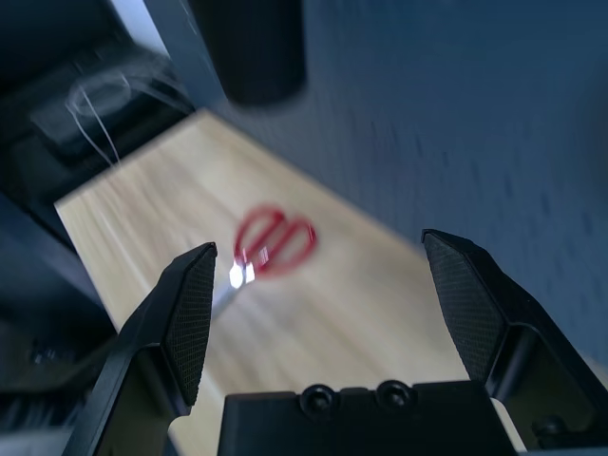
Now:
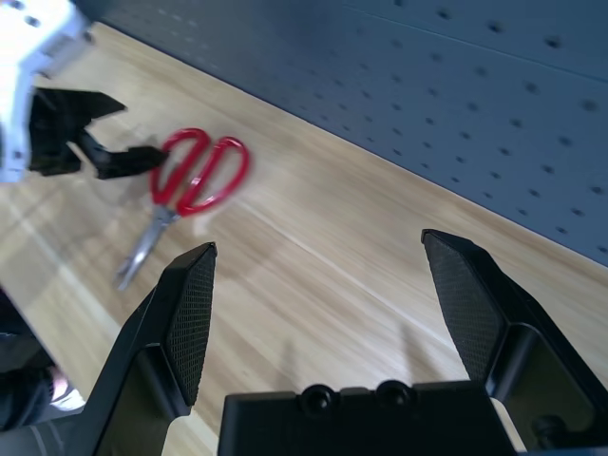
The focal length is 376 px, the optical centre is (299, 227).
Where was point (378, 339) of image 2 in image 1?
hidden
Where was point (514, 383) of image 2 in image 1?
on the gripper
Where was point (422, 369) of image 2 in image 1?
hidden
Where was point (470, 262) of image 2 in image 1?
on the gripper
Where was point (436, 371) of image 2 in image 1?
hidden
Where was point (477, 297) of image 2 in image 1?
on the gripper
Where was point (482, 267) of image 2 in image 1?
on the gripper
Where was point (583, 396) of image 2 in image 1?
on the gripper
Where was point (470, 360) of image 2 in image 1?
on the gripper
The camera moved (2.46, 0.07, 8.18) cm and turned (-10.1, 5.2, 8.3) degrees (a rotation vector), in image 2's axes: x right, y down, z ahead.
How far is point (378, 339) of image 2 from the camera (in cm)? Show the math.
In image 1: hidden, so can't triangulate
Depth by eye ≈ 27.2 cm
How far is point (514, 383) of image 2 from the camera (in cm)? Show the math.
In image 1: it moves with the camera, so can't triangulate
Depth by eye ≈ 8.4 cm
